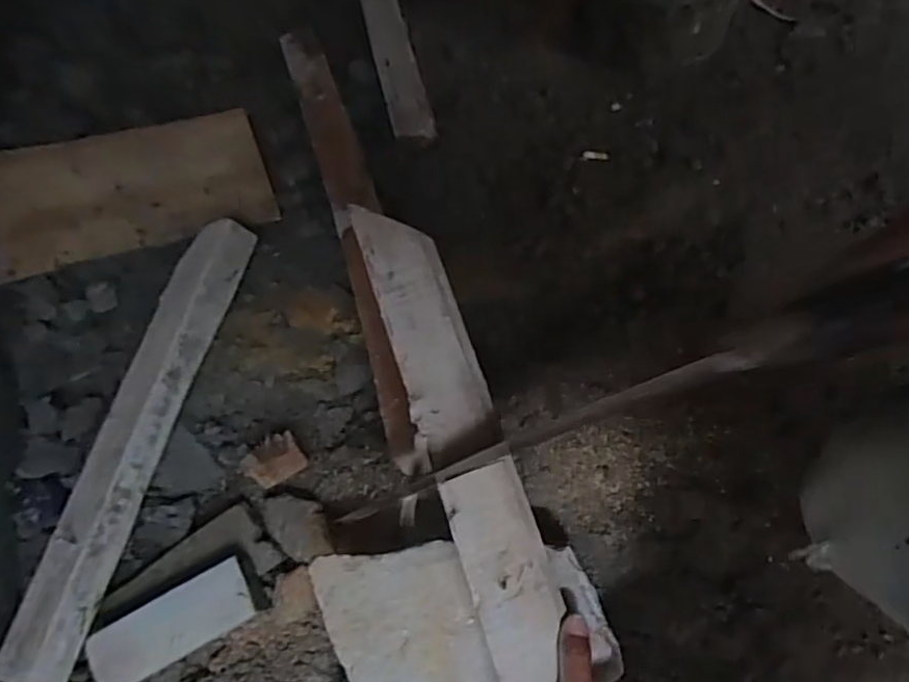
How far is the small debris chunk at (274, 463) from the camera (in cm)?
66.1
